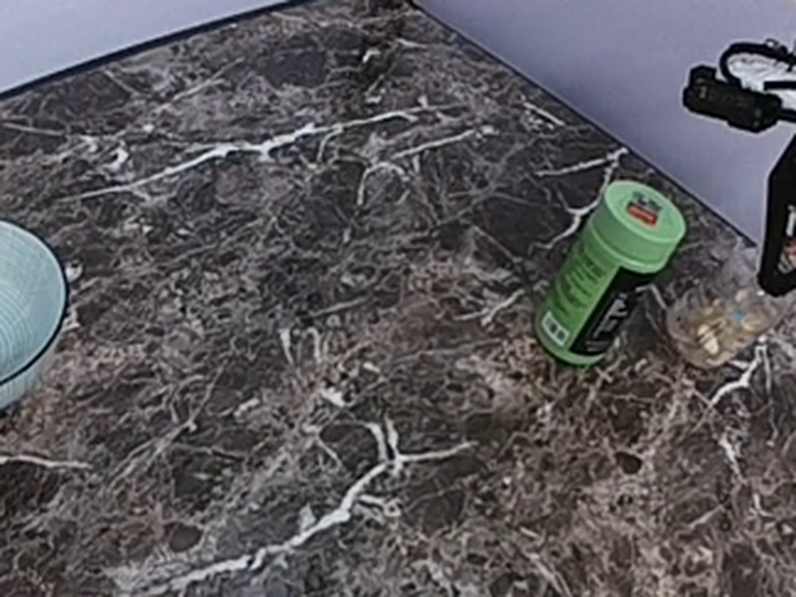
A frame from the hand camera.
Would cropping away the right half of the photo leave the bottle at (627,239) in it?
no
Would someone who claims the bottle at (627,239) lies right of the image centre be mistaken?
no
